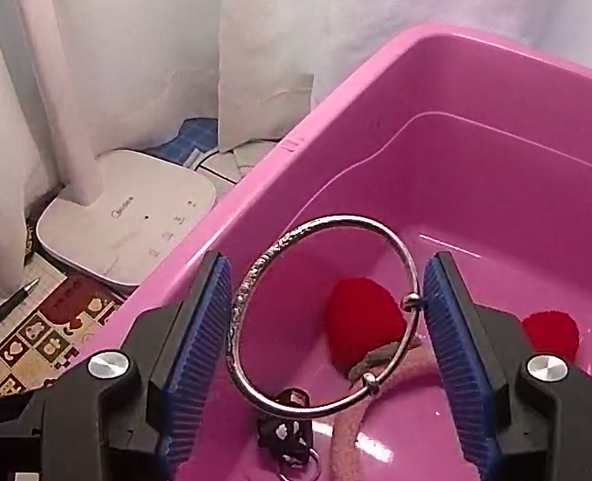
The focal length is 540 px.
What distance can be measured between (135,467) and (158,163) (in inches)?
18.08

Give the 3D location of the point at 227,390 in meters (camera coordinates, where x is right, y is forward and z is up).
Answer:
(-0.038, 0.287, -0.084)

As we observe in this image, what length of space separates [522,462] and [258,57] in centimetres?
41.2

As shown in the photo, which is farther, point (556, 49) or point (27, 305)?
point (27, 305)

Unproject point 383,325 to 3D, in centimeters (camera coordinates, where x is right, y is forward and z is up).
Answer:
(5.9, 36.7, -6.0)

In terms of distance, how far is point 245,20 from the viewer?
397 mm

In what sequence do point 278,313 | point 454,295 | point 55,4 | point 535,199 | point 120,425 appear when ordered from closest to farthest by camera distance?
point 120,425 < point 454,295 < point 278,313 < point 55,4 < point 535,199

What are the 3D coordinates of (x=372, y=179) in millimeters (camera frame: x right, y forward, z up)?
(52, 357, 41)

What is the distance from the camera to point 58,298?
1.356ft

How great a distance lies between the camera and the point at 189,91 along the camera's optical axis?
527 mm

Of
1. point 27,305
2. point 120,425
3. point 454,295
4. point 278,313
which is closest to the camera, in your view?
point 120,425

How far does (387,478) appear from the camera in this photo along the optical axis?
12.91 inches

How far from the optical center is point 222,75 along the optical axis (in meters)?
0.439

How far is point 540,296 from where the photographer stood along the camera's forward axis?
1.350 feet

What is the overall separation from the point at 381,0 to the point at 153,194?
269 mm

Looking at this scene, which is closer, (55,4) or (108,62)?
(55,4)

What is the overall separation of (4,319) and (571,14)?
505mm

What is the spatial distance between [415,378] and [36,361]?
28.1 centimetres

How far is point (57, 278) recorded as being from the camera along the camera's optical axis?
43.3cm

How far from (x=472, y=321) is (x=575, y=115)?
0.969 ft

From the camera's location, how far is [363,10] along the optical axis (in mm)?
337

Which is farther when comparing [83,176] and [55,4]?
[83,176]

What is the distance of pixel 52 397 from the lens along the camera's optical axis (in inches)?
2.88
